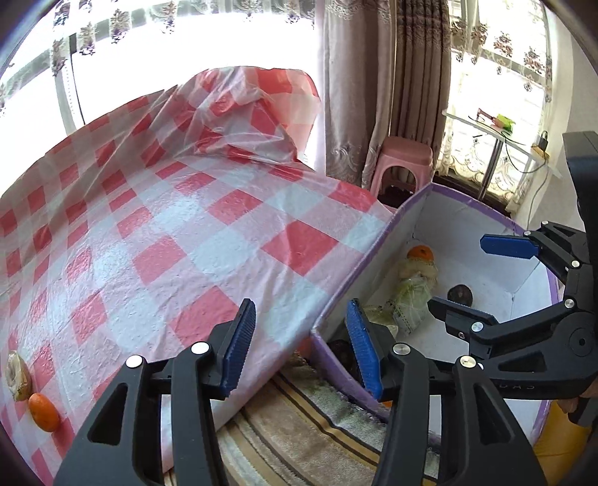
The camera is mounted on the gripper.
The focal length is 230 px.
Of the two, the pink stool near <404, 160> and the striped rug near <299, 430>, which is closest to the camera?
The striped rug

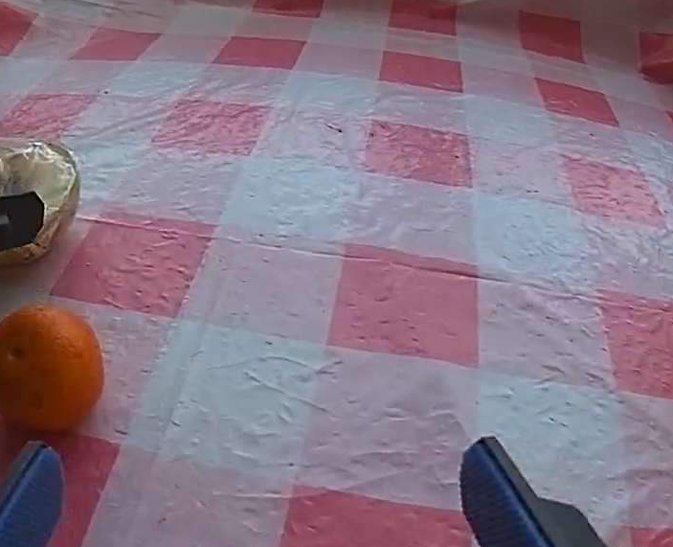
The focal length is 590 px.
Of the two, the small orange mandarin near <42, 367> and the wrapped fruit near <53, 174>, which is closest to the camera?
The small orange mandarin

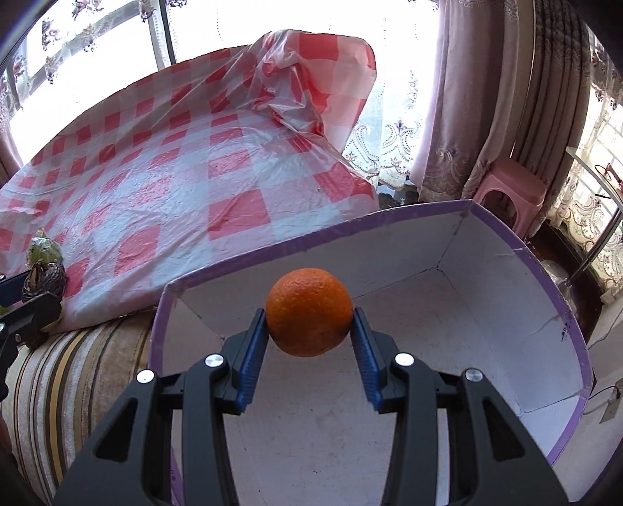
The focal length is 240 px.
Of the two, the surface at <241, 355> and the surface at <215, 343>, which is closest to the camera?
The surface at <241, 355>

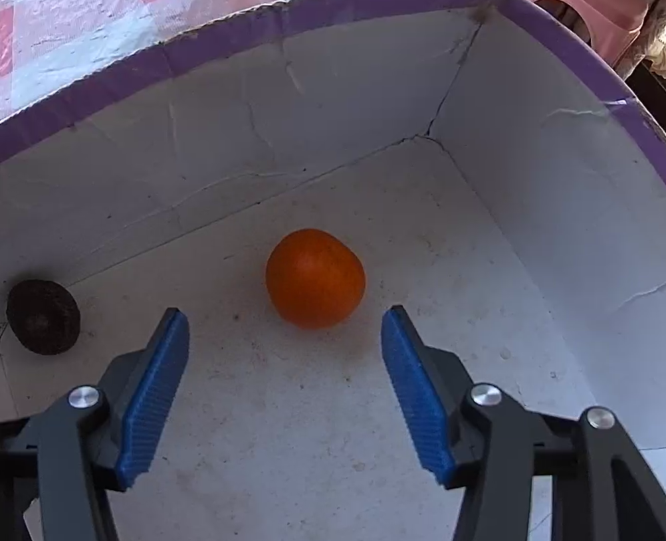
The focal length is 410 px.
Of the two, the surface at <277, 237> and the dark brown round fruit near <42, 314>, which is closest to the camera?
The dark brown round fruit near <42, 314>

